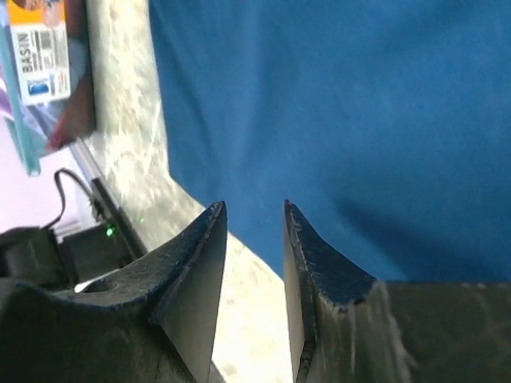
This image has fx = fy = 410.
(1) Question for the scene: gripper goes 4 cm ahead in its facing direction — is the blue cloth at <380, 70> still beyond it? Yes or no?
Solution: No
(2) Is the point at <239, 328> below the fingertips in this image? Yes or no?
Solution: Yes
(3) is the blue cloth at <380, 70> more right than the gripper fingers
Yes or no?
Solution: Yes
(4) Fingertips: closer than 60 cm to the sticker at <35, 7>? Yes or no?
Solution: Yes
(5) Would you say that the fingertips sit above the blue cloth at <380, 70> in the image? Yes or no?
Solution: No
